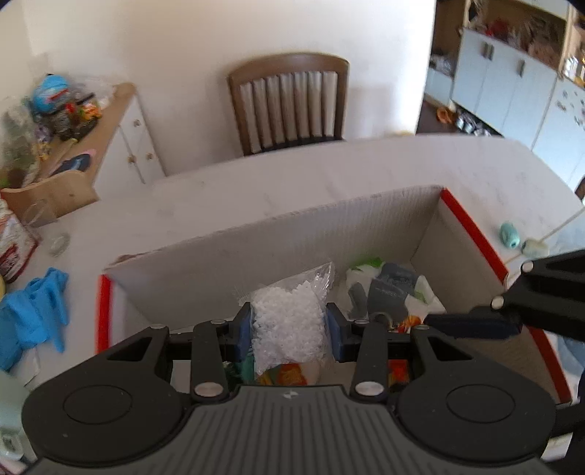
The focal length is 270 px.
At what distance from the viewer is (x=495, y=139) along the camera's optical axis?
1.605ft

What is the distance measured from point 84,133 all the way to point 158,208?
1.463 feet

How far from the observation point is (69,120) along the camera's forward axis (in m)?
0.528

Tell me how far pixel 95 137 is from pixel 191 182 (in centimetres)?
39.1

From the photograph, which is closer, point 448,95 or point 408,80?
point 408,80

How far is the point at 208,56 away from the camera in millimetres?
773

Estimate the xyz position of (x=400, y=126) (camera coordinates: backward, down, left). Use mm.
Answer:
(-1288, -625, -596)

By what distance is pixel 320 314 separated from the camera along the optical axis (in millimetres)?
140

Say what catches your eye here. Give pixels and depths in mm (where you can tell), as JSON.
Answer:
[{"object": "open cardboard box", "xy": [293, 234], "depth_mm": 201}, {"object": "wooden chair", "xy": [293, 102], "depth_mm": 967}, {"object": "white table", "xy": [366, 164], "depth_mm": 407}, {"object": "blue glove", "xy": [33, 314]}, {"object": "grey pouch", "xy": [391, 289], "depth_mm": 211}]

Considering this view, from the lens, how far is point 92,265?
0.999 ft

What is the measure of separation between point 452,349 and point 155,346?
0.328 feet

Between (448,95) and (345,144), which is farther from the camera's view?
(448,95)

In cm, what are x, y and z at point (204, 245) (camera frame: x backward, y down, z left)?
(-18.3, 0.1, 5.9)

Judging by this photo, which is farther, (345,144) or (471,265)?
(345,144)

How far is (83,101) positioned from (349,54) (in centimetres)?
99.3

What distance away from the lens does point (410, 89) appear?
1118 millimetres

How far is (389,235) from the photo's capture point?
0.769 ft

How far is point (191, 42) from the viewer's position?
0.711 m
